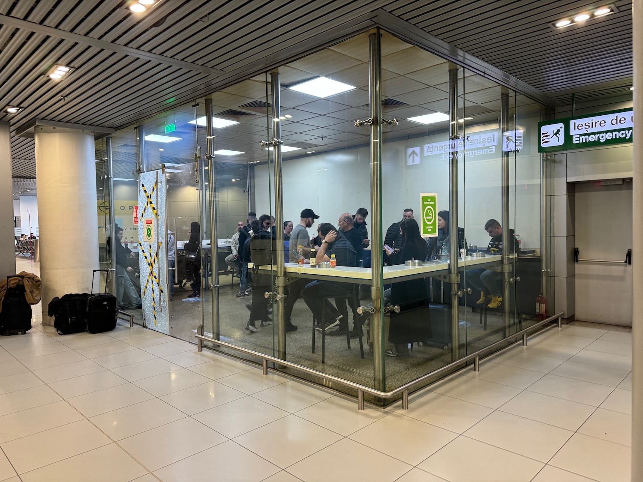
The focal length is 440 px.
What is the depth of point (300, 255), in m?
4.379
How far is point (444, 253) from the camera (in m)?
4.426
